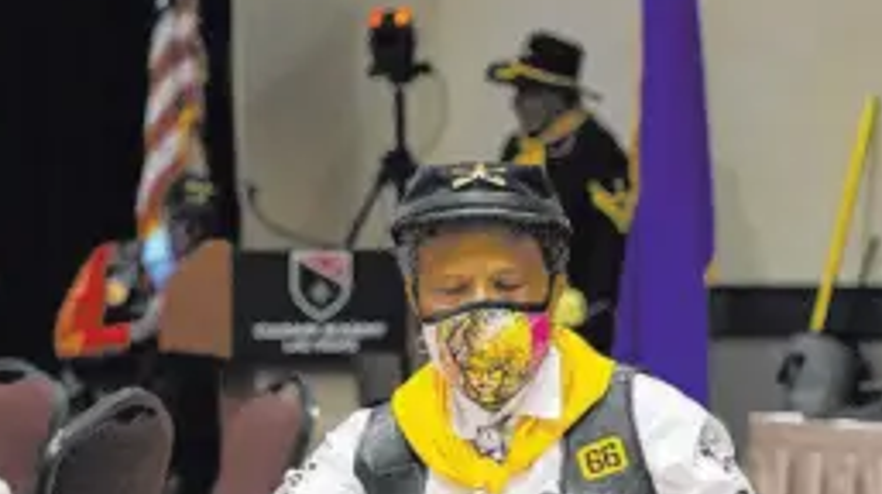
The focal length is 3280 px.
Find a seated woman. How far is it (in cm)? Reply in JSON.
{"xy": [475, 461], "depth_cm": 398.8}
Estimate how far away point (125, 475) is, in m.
4.500
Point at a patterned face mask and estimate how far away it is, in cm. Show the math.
Position in the image: (489, 351)
Edge pixels: (434, 358), (550, 341)
Size in pixels = √((550 − 434)² + (358 − 341)²) = 117 px
True size ≈ 14.2 cm
Depth = focal length × true size / size in pixels = 3280 × 14.2 / 117 = 398.1 cm
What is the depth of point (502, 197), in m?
3.919
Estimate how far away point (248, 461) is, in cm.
492.2
